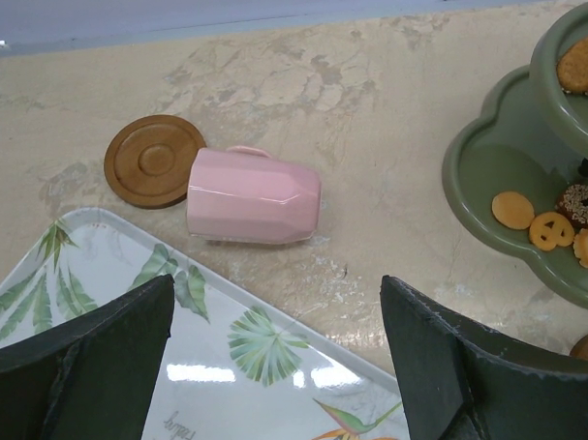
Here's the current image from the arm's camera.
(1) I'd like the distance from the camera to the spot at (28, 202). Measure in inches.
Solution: 15.6 inches
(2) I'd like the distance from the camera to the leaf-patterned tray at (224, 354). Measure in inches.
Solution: 13.3 inches
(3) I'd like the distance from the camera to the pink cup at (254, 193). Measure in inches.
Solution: 12.3 inches
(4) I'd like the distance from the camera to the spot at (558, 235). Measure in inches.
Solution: 14.5 inches
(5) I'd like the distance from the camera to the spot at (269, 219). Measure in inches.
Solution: 12.6 inches
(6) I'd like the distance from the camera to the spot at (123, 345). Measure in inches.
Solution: 4.1 inches
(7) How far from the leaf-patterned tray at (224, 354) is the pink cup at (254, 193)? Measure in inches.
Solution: 5.8 inches
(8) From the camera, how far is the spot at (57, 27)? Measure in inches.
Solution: 18.9 inches
